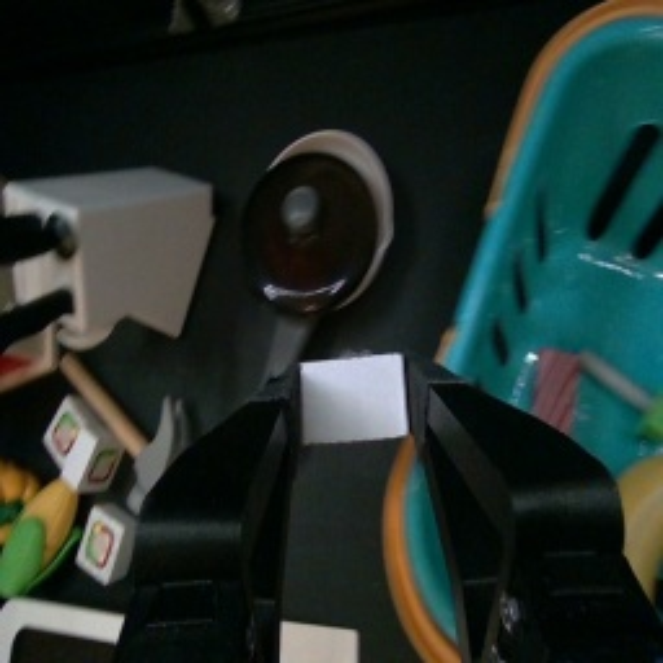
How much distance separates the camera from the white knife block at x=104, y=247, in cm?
The depth is 27.6 centimetres.
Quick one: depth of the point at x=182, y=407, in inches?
13.6 inches or so.
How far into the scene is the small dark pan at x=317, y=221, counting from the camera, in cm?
29.7 centimetres, roughly.
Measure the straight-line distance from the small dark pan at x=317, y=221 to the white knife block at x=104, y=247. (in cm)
Somewhere around 14.7 centimetres.
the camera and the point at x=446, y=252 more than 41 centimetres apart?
no
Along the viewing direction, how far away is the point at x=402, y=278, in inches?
It's roughly 12.4 inches from the lens.
